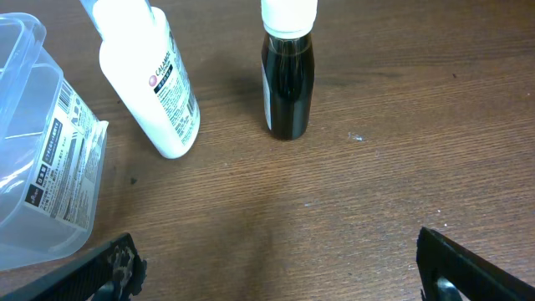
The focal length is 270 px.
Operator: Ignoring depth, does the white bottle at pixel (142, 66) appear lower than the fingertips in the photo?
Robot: No.
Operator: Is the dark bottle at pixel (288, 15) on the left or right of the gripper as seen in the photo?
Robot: Hmm, right.
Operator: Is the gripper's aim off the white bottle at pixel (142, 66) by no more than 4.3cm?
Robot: No.
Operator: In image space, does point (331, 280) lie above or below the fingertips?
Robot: In the picture, point (331, 280) is below the fingertips.
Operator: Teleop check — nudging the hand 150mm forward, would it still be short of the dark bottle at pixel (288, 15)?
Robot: No.
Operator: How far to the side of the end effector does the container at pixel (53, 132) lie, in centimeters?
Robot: 12.3cm to the left, roughly.
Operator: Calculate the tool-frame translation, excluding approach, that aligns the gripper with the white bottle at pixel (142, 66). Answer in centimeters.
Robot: Move the gripper 6.7cm to the left and 5.1cm up.
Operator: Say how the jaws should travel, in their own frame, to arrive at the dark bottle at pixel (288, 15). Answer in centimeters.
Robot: In the tool frame, the offset from the fingertips to the dark bottle at pixel (288, 15) is 1.2cm to the right, 7.6cm up and 8.5cm forward.
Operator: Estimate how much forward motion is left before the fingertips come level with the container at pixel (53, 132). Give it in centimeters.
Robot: Close to 7.2cm.
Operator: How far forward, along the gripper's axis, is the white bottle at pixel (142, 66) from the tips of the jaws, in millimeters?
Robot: About 80mm, forward only.
